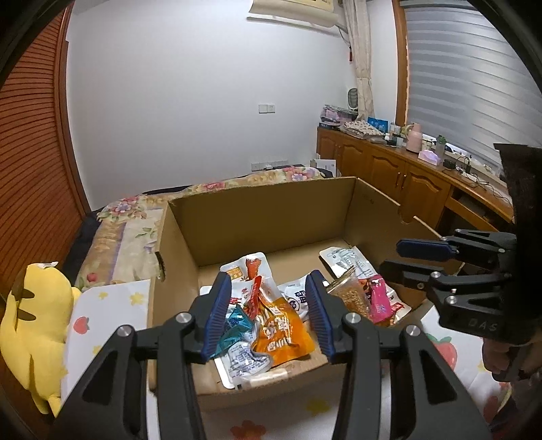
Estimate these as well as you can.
Q1. how far is the crumpled teal wrapper at (x=236, y=326) from the orange pouch at (x=283, y=333) in real life
Roughly is fine.
A1. roughly 54 mm

Q2. Which is closest to the camera between the orange pouch at (x=283, y=333) and point (x=365, y=92)?
A2. the orange pouch at (x=283, y=333)

Q3. Along the viewing direction, how far away is point (x=193, y=314)? Roughly is fine.
A3. roughly 80 mm

Q4. Checking: how far is the crumpled teal wrapper at (x=236, y=326) from my camera right now? Roughly is fine.
A4. roughly 200 mm

Q5. Depth comparison between point (x=190, y=239) and point (x=365, y=72): which is farther?
A5. point (x=365, y=72)

Q6. I need to know if point (x=350, y=284) is closer than 500 mm to the camera. Write 1 for yes and 0 for no.
A6. 1

Q7. what depth is point (x=145, y=104) at
Roughly is fine.
A7. roughly 1352 mm

Q8. At what distance from the camera does point (x=242, y=210) appear? Roughly is fine.
A8. roughly 296 mm

